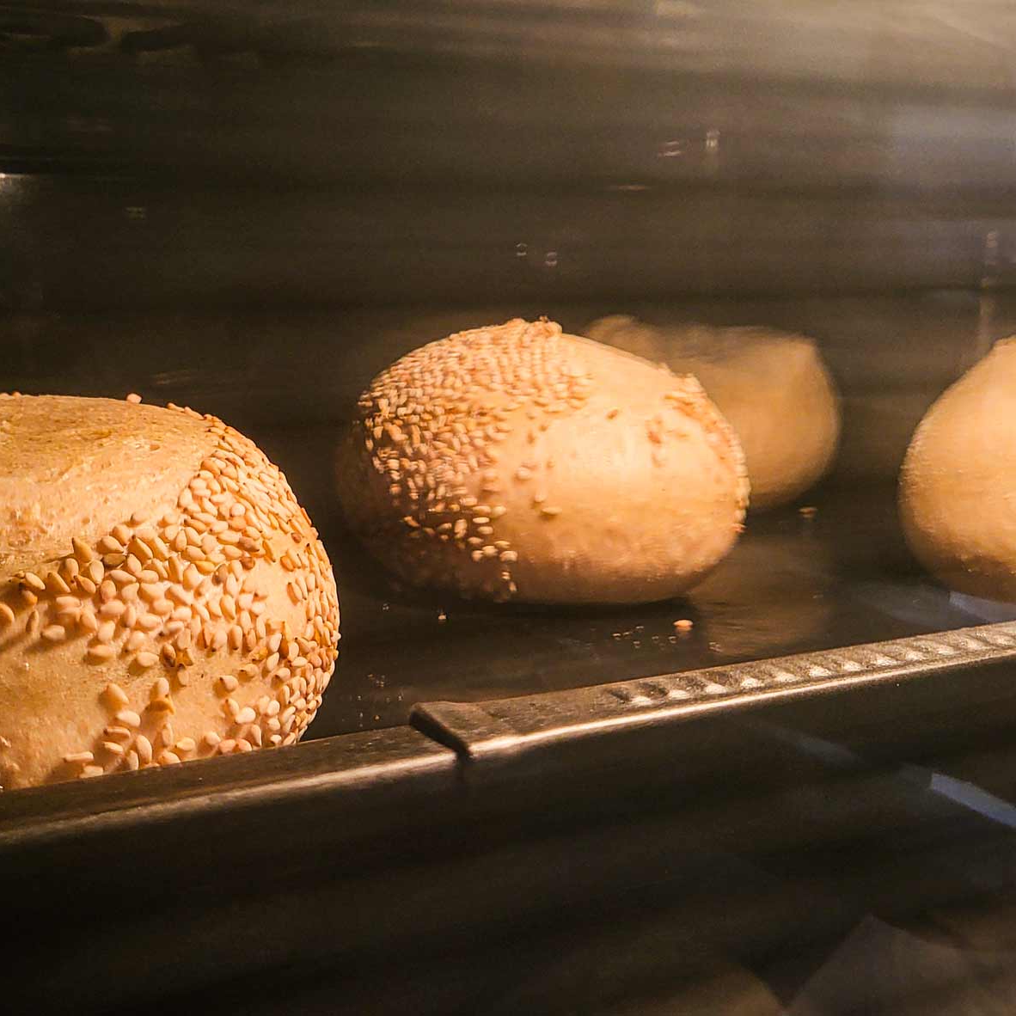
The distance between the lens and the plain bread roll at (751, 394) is 0.403 meters.
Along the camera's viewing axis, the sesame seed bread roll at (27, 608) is 0.236 meters out.
